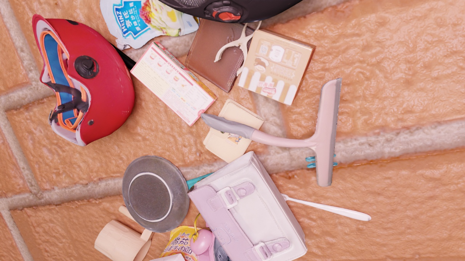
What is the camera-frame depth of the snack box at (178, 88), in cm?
63.5
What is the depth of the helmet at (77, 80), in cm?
63.2
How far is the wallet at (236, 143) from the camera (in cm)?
64.3
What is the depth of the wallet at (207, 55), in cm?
59.7
